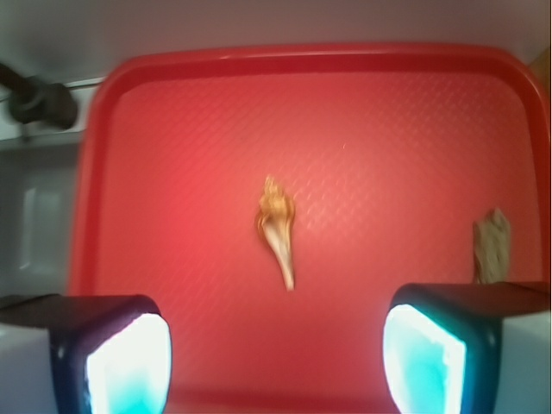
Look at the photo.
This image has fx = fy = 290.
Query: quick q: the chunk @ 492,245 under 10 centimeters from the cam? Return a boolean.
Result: false
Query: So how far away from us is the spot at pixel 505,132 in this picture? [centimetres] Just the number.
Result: 23.1
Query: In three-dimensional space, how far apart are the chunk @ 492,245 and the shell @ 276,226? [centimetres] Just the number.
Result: 17.8
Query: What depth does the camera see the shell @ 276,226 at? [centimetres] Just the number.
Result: 23.5
